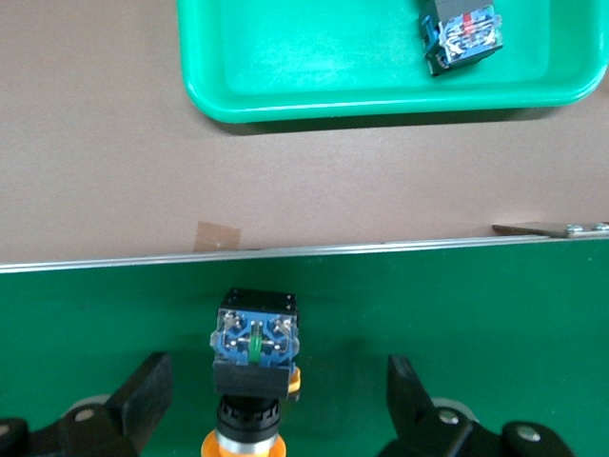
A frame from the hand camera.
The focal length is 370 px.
Q1. Measure the yellow-orange-capped button at (251, 367) to the surface at (159, 335), straight line. A rough figure will do. Don't use digits.
A1. sixty-eight millimetres

Q2. Give me the range from the camera to the yellow-orange-capped button at (251, 367). A rough figure will do. Don't use digits.
A2. one hundred thirty-six millimetres

Q3. What distance separates the surface at (159, 335) from the camera? A rough figure will do. Don't use digits.
A3. one hundred eighty millimetres

Q4. What's the as-the-crow-flies distance from the surface at (414, 113) to the surface at (439, 311)? A rough figure will do. Don't use digits.
A4. one hundred thirty-two millimetres

